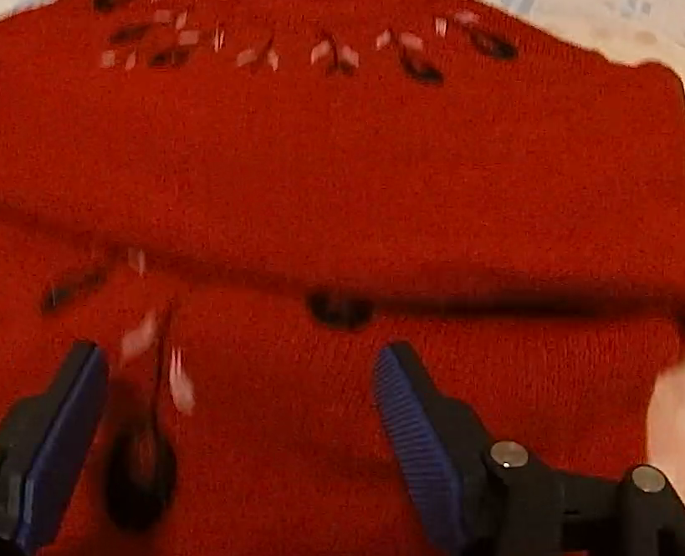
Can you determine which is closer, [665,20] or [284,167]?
[284,167]

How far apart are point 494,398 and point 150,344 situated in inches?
3.75

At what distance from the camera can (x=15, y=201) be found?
175mm

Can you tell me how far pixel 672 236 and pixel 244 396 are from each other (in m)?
0.16

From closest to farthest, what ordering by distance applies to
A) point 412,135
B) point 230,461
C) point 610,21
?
point 230,461
point 412,135
point 610,21

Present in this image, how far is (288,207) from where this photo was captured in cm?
17.7

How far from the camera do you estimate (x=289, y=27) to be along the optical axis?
25.7 cm

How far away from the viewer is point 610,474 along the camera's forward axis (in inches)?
4.68

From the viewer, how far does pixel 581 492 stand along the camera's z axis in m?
0.08

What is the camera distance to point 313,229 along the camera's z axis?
0.17m

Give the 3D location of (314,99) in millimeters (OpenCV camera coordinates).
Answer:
(-11, -79, 219)

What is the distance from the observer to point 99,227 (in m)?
0.17

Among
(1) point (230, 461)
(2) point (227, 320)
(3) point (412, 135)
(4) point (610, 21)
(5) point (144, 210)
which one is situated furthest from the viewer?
(4) point (610, 21)

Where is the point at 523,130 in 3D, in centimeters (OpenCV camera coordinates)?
(8.1, -6.1, 20.9)

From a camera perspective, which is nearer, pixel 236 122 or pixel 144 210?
pixel 144 210

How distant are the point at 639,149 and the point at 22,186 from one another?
26.8 cm

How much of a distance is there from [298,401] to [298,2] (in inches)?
9.53

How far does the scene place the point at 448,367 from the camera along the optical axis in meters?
0.14

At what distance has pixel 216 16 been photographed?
10.50 inches

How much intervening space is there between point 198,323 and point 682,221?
180 mm

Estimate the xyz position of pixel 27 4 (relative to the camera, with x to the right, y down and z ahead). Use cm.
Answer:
(-23.6, -20.9, 29.9)

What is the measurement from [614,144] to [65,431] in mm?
226

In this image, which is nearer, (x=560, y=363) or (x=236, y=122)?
(x=560, y=363)
